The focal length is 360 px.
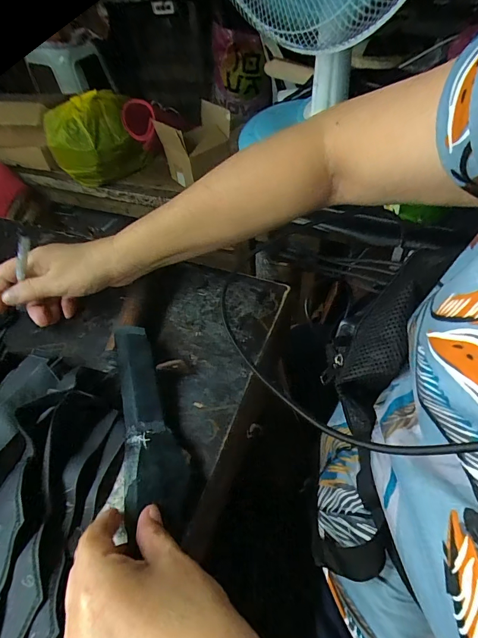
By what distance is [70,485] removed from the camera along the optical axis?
25.4 centimetres

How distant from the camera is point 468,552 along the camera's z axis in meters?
0.17

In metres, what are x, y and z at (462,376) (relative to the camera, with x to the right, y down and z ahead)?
(0.131, 0.034, 0.211)

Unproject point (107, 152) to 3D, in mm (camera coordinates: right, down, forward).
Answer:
(-371, -470, 1009)

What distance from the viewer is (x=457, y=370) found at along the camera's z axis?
0.21 meters

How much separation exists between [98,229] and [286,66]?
2.670 feet

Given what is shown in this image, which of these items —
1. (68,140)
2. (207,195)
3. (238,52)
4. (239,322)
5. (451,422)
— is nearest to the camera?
(451,422)

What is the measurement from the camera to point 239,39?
1.75 meters

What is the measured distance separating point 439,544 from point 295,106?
2.639 feet

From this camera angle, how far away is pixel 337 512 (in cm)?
32.7

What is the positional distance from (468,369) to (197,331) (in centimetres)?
23.7

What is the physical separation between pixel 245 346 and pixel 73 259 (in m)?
0.18

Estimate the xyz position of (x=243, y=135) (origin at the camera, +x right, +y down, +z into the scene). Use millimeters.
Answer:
(9, -358, 700)

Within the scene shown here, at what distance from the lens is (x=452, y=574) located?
177 millimetres

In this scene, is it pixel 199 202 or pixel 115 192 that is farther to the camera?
pixel 115 192

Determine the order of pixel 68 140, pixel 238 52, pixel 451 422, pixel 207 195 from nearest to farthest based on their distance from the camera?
pixel 451 422, pixel 207 195, pixel 68 140, pixel 238 52

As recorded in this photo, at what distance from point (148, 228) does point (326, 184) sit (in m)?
0.17

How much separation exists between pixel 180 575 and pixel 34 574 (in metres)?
0.10

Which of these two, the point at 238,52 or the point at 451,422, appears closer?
the point at 451,422

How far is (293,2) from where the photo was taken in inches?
20.04

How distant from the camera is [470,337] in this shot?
20.5 centimetres

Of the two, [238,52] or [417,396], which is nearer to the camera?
[417,396]

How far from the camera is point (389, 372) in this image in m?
0.32
